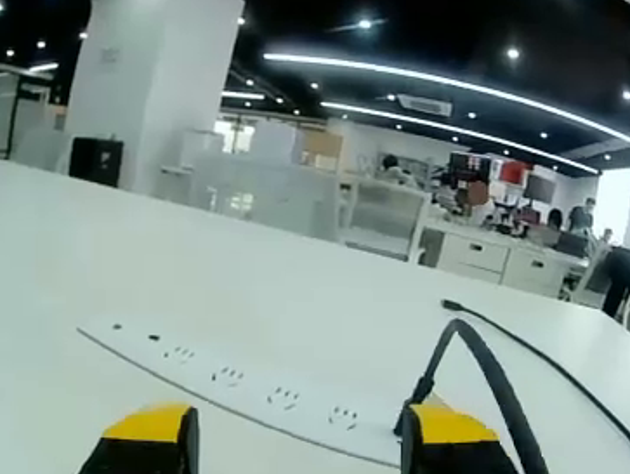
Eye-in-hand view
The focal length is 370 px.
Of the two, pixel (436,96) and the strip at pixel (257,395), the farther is pixel (436,96).
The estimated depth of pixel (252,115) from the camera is 5.47 m.
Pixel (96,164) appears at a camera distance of 2.18 m.
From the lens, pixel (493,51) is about 3.63 m away.
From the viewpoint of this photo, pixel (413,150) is 5.43 m away.
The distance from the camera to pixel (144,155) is 2.54 m.
